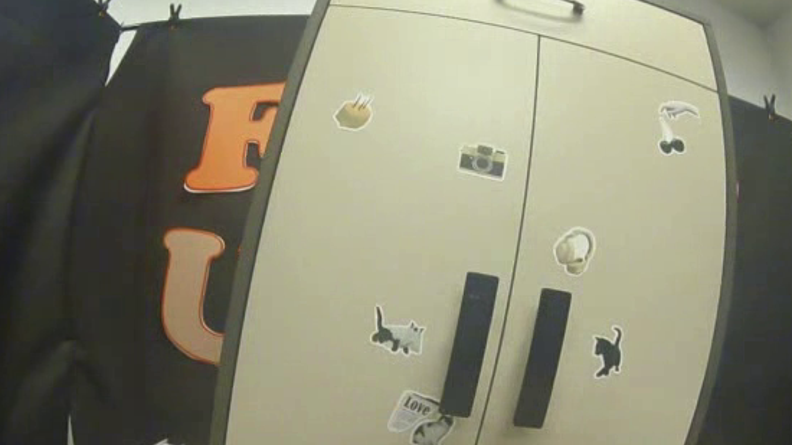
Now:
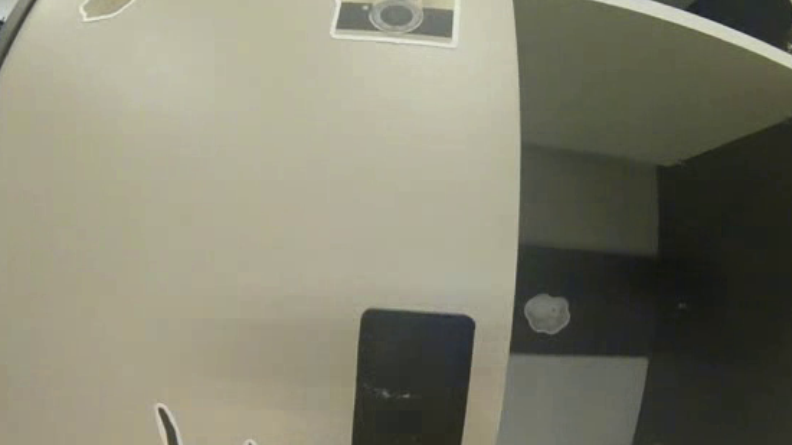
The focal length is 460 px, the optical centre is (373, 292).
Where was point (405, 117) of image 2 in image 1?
[483, 208]
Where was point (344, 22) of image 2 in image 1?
[464, 163]
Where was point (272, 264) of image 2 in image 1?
[432, 256]
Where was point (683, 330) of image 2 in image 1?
hidden
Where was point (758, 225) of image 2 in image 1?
hidden
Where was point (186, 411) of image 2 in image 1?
[388, 308]
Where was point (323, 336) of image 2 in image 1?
[447, 283]
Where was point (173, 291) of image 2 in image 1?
[391, 262]
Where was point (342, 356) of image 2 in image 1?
[452, 291]
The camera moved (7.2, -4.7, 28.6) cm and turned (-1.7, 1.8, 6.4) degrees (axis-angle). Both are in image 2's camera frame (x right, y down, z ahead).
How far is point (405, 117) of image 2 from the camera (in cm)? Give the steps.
Same point in image 1: (483, 208)
Lens distortion: too large to triangulate
Depth by eye: about 15.4 cm
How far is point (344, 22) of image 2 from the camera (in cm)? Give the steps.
Same point in image 1: (464, 163)
Lens distortion: too large to triangulate
Depth by eye: about 15.5 cm
